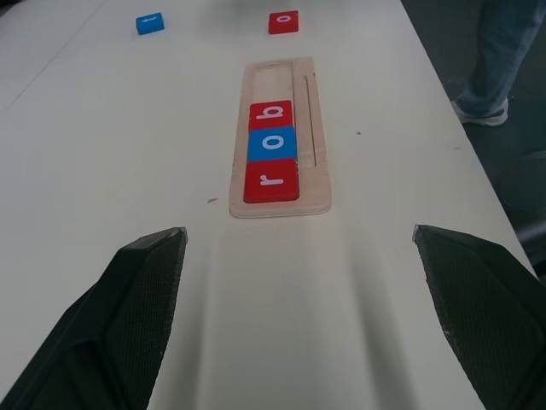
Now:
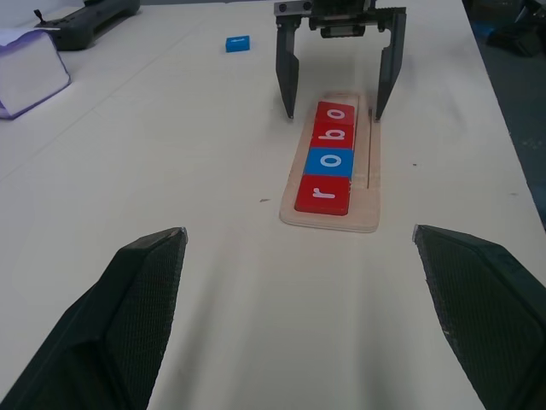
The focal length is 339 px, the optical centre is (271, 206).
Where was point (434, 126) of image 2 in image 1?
[370, 88]
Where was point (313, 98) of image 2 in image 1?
[244, 73]
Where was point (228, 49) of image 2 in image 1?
[140, 32]
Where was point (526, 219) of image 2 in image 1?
[468, 171]
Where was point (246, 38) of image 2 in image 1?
[158, 15]
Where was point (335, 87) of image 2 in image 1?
[264, 59]
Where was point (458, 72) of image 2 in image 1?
[384, 25]
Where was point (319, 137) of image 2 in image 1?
[257, 117]
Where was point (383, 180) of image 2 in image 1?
[329, 154]
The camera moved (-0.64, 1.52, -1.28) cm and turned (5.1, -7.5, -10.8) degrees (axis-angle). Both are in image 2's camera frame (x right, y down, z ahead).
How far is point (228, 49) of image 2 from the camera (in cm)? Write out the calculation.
Same point in image 1: (140, 32)
Lens distortion: small
Without the rotation = (140, 32) rotated by (-5.1, 7.5, 10.8) degrees = (222, 58)
Disparity in y = 58 - 49 = 9 px, too small to triangulate
Depth ~ 47.9 cm
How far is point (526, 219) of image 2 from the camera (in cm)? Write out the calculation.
Same point in image 1: (468, 171)
Lens distortion: too large to triangulate
Depth ~ 22.7 cm
